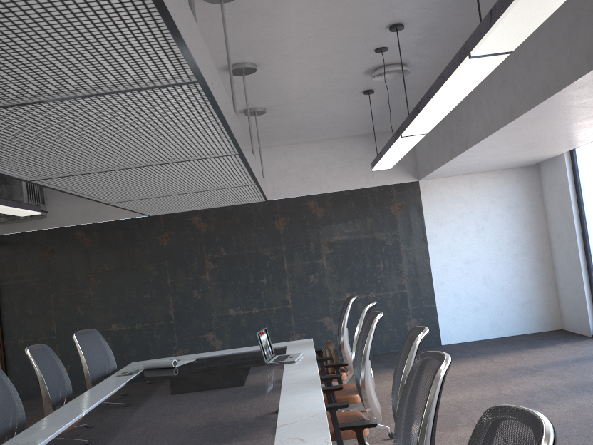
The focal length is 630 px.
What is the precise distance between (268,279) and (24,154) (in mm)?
6585

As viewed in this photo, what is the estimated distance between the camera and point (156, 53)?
2.04m

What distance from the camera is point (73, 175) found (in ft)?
13.0

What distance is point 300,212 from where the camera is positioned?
9718 mm

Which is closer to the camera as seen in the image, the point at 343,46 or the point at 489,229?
the point at 343,46

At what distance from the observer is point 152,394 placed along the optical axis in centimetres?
468

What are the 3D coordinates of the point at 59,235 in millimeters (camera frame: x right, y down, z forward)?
(-3628, 202, 9709)

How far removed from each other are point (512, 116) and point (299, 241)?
4758 mm

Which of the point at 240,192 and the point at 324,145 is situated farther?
the point at 324,145

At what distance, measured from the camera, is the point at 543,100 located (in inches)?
189

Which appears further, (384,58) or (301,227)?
(301,227)

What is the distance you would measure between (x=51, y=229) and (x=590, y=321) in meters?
7.97

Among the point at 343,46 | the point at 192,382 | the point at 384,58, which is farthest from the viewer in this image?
the point at 384,58

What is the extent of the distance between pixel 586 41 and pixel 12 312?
872 cm

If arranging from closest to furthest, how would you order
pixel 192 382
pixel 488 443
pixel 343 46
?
pixel 488 443 → pixel 192 382 → pixel 343 46

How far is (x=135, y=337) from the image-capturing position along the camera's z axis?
31.5ft

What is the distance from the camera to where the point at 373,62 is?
6.02 metres

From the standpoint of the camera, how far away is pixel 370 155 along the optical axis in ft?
32.1

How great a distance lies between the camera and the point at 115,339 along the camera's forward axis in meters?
9.62

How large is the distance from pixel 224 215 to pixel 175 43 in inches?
307

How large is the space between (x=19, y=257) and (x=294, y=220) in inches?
167

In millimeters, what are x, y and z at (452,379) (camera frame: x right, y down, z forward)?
(1793, 1793, 7208)

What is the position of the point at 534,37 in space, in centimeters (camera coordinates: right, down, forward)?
(182, -141, 483)
